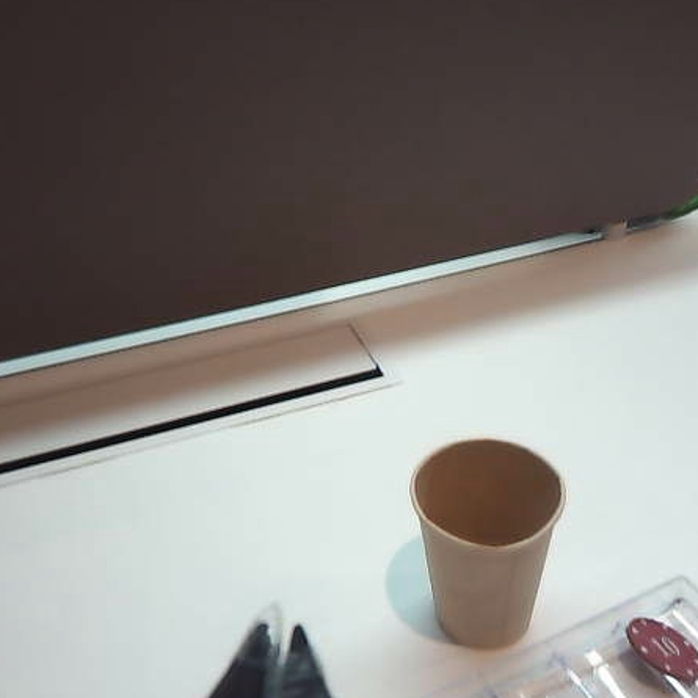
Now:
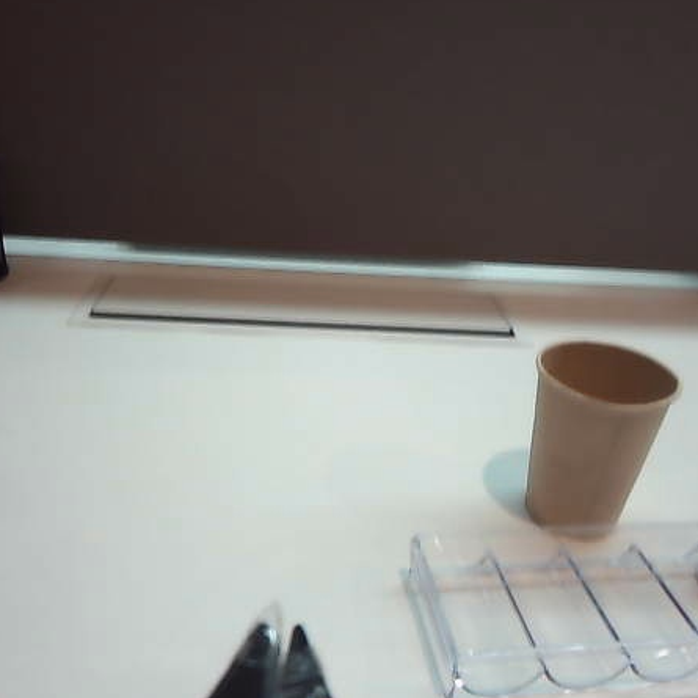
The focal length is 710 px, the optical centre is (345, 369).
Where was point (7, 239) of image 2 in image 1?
out of view
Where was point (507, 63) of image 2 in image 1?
[296, 82]
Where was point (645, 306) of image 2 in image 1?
[502, 290]
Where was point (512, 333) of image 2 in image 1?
[378, 371]
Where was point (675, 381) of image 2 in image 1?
[558, 485]
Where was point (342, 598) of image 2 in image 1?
out of view
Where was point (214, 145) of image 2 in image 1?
out of view
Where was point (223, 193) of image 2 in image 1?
[19, 296]
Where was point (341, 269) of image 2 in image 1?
[181, 330]
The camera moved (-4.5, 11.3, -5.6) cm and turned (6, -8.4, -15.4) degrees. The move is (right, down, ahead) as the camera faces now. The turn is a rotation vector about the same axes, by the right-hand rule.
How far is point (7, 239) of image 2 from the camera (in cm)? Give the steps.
Same point in image 1: out of view, so can't triangulate
Depth by eye ~ 69.3 cm
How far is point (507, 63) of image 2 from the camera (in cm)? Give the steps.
Same point in image 1: (296, 82)
Lens distortion: small
Without the rotation = (296, 82) rotated by (-6, 8.4, 15.4) degrees = (465, 174)
Shift in y = 174 - 63 = 111 px
Pixels from centre = 174 - 369 = -195 px
Depth = (focal length * move down - pixels from centre * move ahead) / shift = (710 * 11.3 - (-195) * (-5.6)) / 111 = (8023 - 1092) / 111 = 6931 / 111 = 62.4 cm
